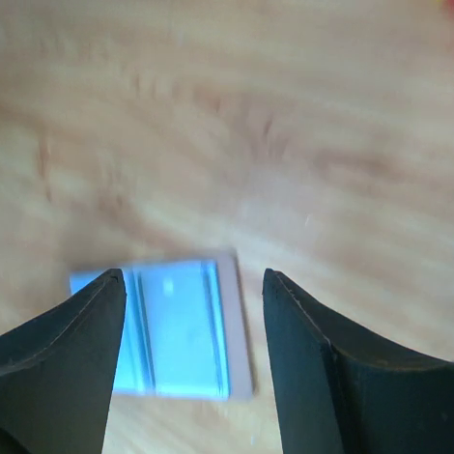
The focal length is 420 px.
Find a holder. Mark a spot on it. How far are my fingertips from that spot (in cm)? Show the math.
Where the fingertips would meet: at (176, 279), depth ≈ 14.9 cm
Holder: at (193, 274), depth ≈ 29.6 cm
Forward = object depth - fingertip depth = 29.6 - 14.9 = 14.7 cm
Right of the fingertips ≈ 0.7 cm
Down from the fingertips ≈ 1.4 cm
Total distance = sqrt(forward^2 + right^2 + down^2) = sqrt(14.7^2 + 0.7^2 + 1.4^2) = 14.8 cm
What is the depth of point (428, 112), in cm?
23.2
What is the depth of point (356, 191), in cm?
25.2
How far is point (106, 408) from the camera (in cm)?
11.8
